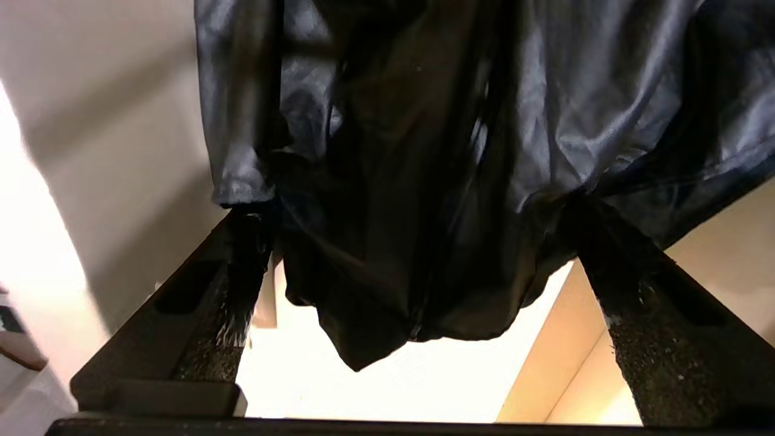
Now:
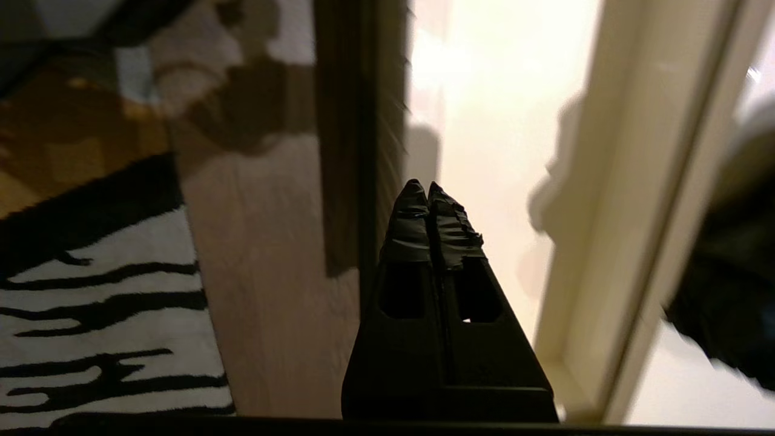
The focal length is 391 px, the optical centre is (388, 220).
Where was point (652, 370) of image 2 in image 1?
out of view
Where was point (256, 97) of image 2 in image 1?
out of view
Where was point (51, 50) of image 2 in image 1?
out of view
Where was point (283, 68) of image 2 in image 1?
out of view
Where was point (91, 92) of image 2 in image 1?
out of view
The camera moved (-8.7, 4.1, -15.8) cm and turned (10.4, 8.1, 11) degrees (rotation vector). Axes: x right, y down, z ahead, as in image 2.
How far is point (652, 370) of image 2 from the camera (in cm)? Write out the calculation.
In image 1: out of view, so can't triangulate
Estimated depth ≈ 27.2 cm
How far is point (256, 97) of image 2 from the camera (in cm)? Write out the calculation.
In image 1: out of view, so can't triangulate
Estimated depth ≈ 57.1 cm
